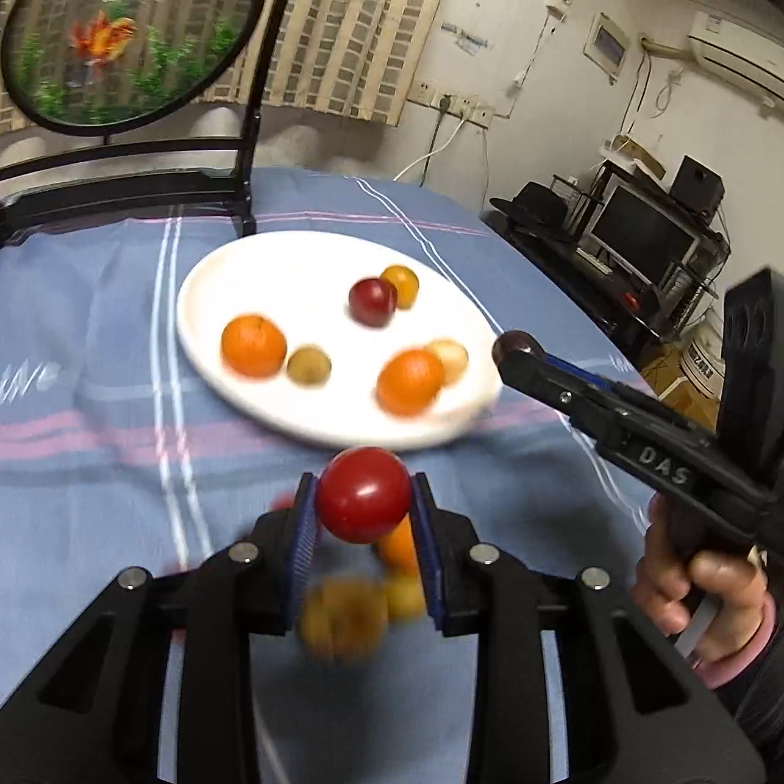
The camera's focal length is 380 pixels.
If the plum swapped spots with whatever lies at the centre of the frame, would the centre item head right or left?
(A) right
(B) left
A
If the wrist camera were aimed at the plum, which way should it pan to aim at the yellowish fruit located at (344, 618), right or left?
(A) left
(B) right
A
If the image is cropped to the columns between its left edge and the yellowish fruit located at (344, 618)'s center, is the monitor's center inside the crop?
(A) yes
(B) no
B
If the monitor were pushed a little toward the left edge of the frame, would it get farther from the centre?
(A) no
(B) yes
A
